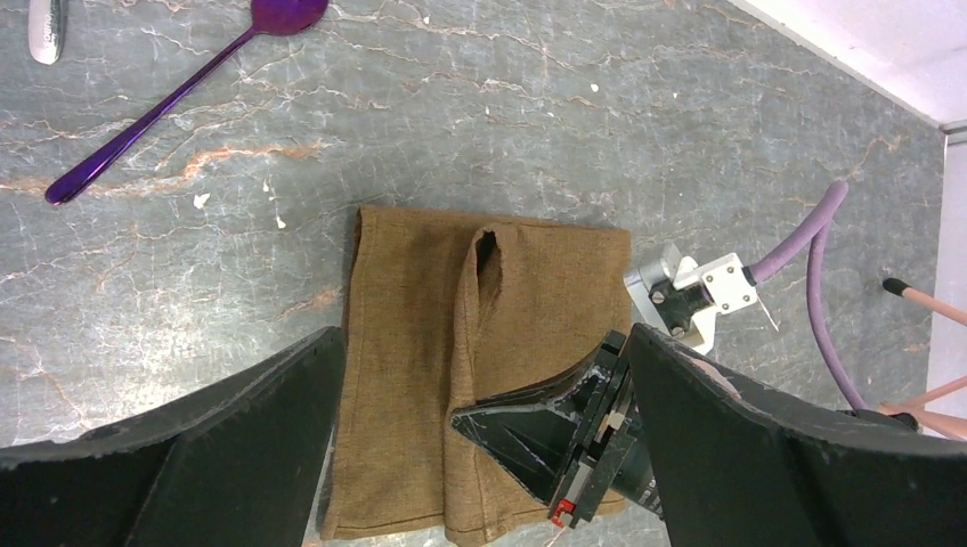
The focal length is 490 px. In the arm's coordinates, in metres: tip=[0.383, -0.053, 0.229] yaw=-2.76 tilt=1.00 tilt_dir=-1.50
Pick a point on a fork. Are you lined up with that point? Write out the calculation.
Fork: pixel (42, 29)
Where the gripper would land if it went straight down: (355, 316)
Offset right in the image ≈ -0.172 m
Offset up in the image ≈ 0.160 m
Image right, in the arm's axes = (cos(yaw), sin(yaw)) = (cos(-2.76), sin(-2.76)) = (-0.928, -0.372)
Image up, in the arm's axes = (-sin(yaw), cos(yaw)) = (0.372, -0.928)
Move = offset right * image right + offset up * image up = -0.172 * (-0.928, -0.372) + 0.160 * (0.372, -0.928) = (0.219, -0.084) m
Target = tip + move = (0.383, -0.053) + (0.219, -0.084) = (0.602, -0.137) m
Length of the move = sqrt(0.219^2 + (-0.084)^2) = 0.235 m
Lined up (within 0.02 m)? 0.235 >= 0.02, so no
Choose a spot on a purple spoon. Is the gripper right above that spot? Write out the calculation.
Purple spoon: pixel (183, 86)
Where the gripper would land if it went straight down: (355, 316)
Offset right in the image ≈ -0.107 m
Offset up in the image ≈ 0.142 m
Image right, in the arm's axes = (cos(yaw), sin(yaw)) = (cos(-2.76), sin(-2.76)) = (-0.928, -0.372)
Image up, in the arm's axes = (-sin(yaw), cos(yaw)) = (0.372, -0.928)
Move = offset right * image right + offset up * image up = -0.107 * (-0.928, -0.372) + 0.142 * (0.372, -0.928) = (0.152, -0.092) m
Target = tip + move = (0.383, -0.053) + (0.152, -0.092) = (0.535, -0.145) m
Length of the move = sqrt(0.152^2 + (-0.092)^2) = 0.178 m
Lined up (within 0.02 m)? 0.178 >= 0.02, so no
